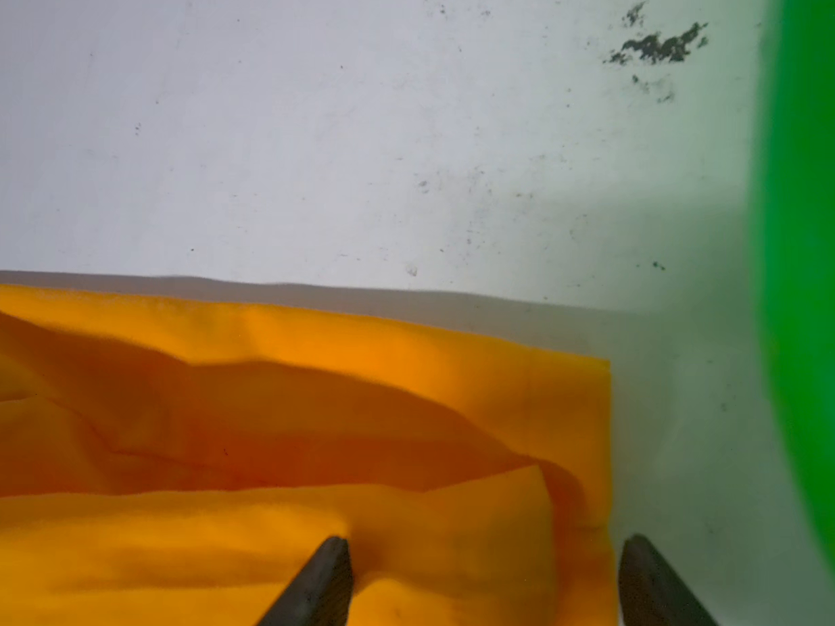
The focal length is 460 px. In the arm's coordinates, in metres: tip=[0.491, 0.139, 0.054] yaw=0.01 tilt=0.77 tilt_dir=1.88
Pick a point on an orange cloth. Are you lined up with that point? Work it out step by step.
Orange cloth: pixel (44, 382)
Where the gripper would land if lowered vertically: (516, 524)
Error right in the image ≈ -0.163 m
Error up in the image ≈ 0.040 m
Image right, in the arm's axes = (cos(yaw), sin(yaw)) = (cos(0.01), sin(0.01)) = (1.000, 0.010)
Image up, in the arm's axes = (-sin(yaw), cos(yaw)) = (-0.010, 1.000)
Move = error right × image right + error up × image up = -0.163 × (1.000, 0.010) + 0.040 × (-0.010, 1.000) = (-0.163, 0.038) m
New position = tip + move = (0.491, 0.139) + (-0.163, 0.038) = (0.328, 0.177) m
Distance to move = √((-0.163)² + 0.038²) = 0.167 m
Lined up (within 0.02 m)? 0.167 ≥ 0.02, so no
